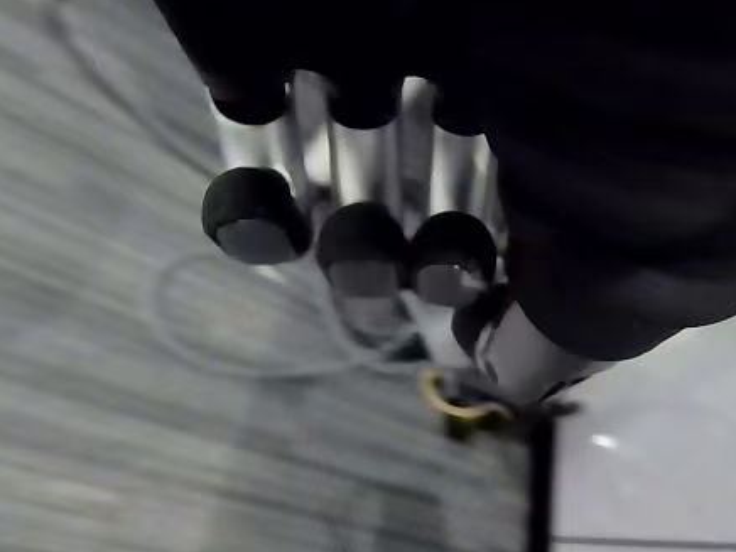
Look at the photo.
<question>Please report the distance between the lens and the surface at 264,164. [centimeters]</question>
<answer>11.7 centimeters.</answer>
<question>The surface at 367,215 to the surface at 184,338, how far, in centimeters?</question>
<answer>59.2 centimeters.</answer>
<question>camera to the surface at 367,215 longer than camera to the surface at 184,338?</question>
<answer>No.</answer>
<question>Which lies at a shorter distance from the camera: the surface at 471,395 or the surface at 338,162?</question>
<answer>The surface at 338,162.</answer>
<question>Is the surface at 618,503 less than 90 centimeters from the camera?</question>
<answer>Yes.</answer>
